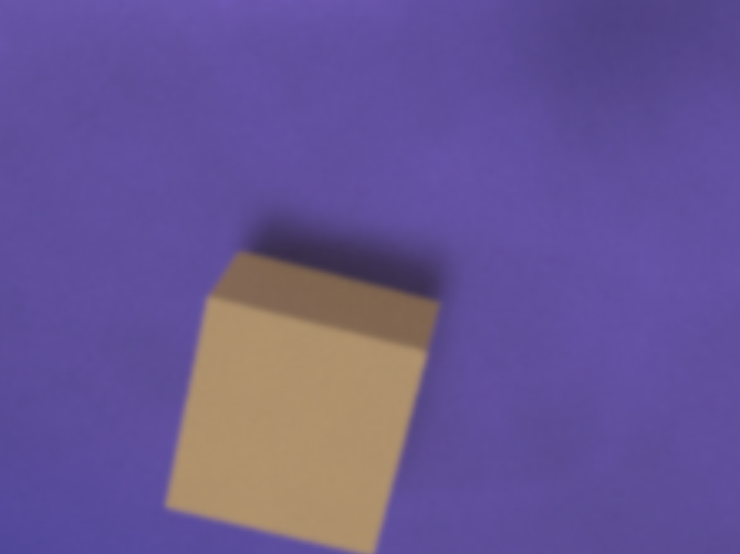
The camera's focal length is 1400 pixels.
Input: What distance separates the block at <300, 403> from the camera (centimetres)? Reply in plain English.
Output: The camera sees the block at <300, 403> at a depth of 21.0 centimetres.
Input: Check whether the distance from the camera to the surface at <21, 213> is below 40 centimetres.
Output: Yes
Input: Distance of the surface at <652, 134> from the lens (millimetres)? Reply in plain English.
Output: The camera is separated from the surface at <652, 134> by 205 millimetres.
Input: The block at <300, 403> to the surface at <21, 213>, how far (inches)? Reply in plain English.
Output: Measured point to point, the block at <300, 403> and the surface at <21, 213> are 2.1 inches apart.
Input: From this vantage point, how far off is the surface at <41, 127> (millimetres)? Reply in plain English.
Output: In this image, the depth of the surface at <41, 127> is roughly 219 millimetres.
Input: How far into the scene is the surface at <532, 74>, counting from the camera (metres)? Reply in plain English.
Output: Measured from the camera, the surface at <532, 74> is 0.204 metres away.
